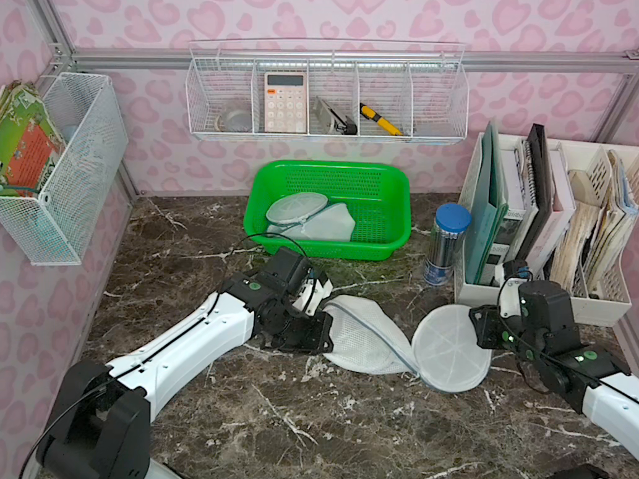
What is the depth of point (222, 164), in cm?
120.4
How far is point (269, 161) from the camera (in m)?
1.188
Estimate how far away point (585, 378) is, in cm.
56.5
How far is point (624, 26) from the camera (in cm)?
93.6
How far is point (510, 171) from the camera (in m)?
0.927
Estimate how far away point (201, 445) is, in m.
0.832
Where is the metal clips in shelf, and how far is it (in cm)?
(331, 121), 90.9 cm
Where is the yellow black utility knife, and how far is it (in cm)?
(367, 111), 100.6 cm
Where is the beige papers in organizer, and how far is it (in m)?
(599, 204), 0.930 m
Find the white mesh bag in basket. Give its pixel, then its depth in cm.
(300, 215), 108.2 cm
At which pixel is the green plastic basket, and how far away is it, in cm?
(352, 208), 119.9 cm
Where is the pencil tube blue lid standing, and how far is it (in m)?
(454, 219), 0.902 m
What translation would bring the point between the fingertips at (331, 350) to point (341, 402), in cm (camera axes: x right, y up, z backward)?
2.0, -11.3, -5.2
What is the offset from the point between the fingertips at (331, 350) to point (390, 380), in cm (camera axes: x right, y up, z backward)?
11.7, -8.0, -7.9
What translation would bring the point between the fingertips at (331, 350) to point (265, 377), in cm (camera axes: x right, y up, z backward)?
-12.9, -7.7, -8.8
